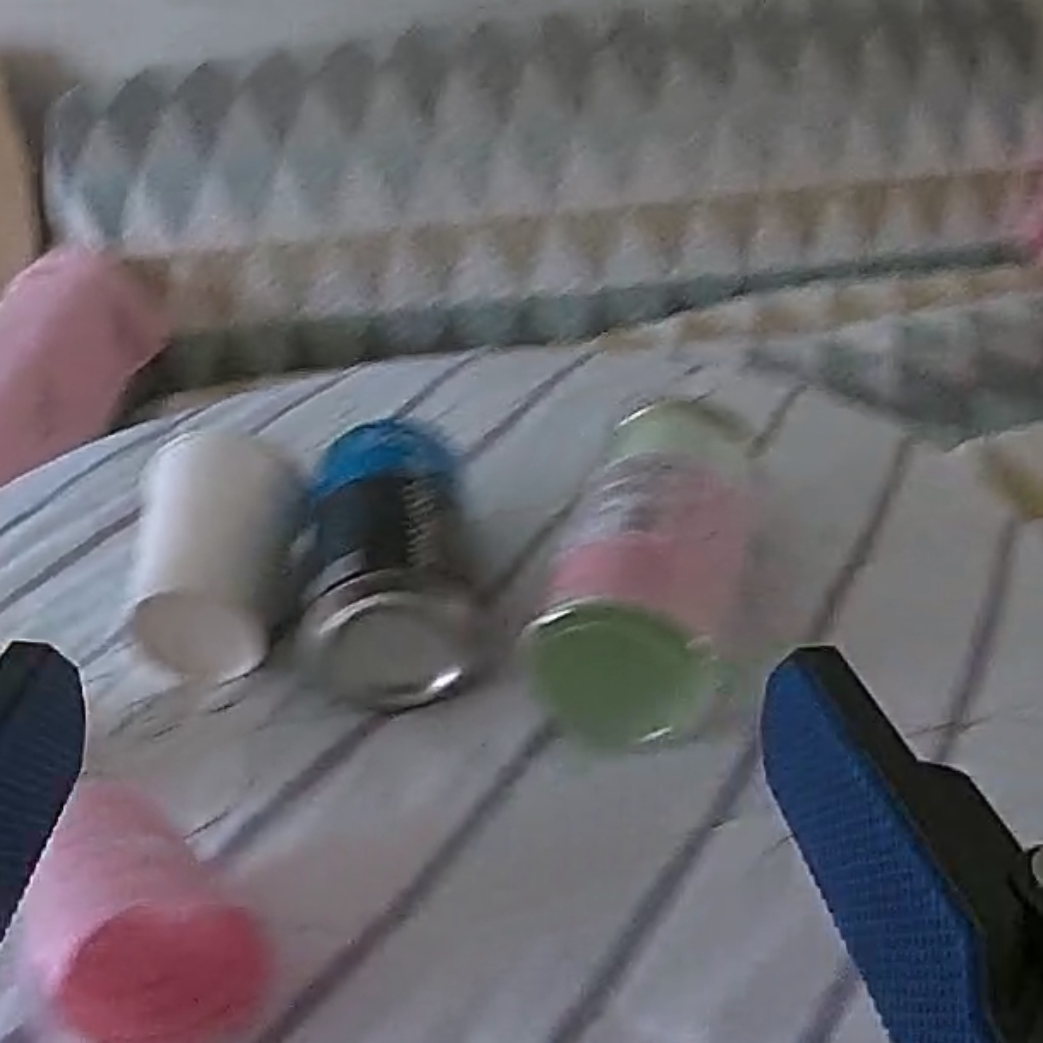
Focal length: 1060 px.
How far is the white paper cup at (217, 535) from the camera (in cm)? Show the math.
Physical size ≈ 10.1 cm
Opposite edges: (202, 681), (229, 432)
Size in the image = √((229 − 202)² + (681 − 432)²) = 250 px
Distance from the camera = focal length × physical size ÷ size in the image = 1060 × 10.1 ÷ 250 = 42.8 cm
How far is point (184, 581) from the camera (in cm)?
37.0
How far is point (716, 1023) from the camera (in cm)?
22.9
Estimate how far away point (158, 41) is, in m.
1.529
